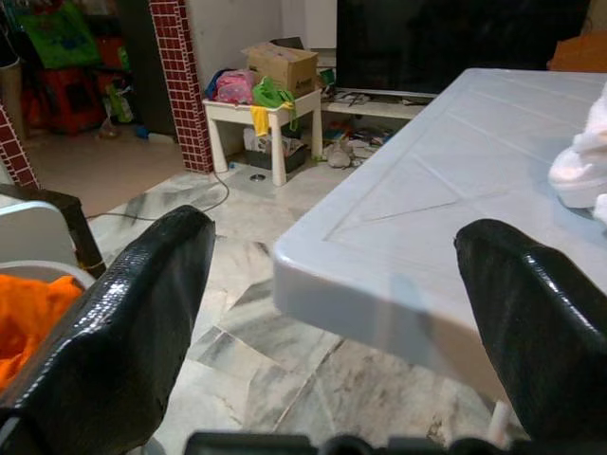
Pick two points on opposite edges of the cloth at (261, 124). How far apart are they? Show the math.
Physical span ≈ 13.0 cm
Endpoints: (258, 106), (263, 135)
Apparent span = √((263 - 258)² + (135 - 106)²) = 29 px
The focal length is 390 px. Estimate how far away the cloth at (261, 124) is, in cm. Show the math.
Depth = focal length × physical span / apparent span = 390 × 13.0 / 29 = 174.8 cm
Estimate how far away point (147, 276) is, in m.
0.067
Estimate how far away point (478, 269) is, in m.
0.093
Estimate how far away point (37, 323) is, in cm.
37.2
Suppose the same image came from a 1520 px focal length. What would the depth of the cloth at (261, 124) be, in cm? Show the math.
Depth = focal length × physical span / apparent span = 1520 × 13.0 / 29 = 681.4 cm
